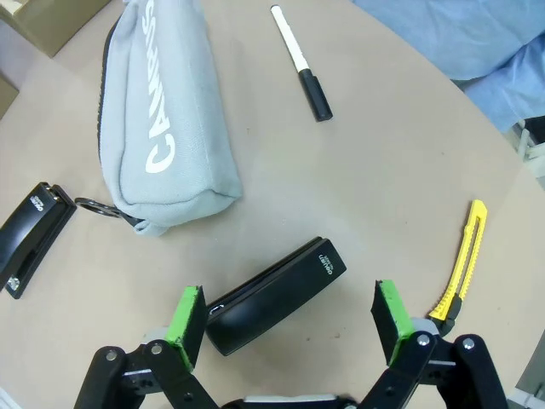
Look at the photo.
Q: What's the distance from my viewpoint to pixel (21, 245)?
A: Around 0.190 m.
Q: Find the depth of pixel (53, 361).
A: Around 0.214 m.
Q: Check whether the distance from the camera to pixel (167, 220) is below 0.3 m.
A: Yes.
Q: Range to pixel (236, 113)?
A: Around 0.260 m.
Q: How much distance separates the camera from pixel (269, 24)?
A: Around 0.276 m.
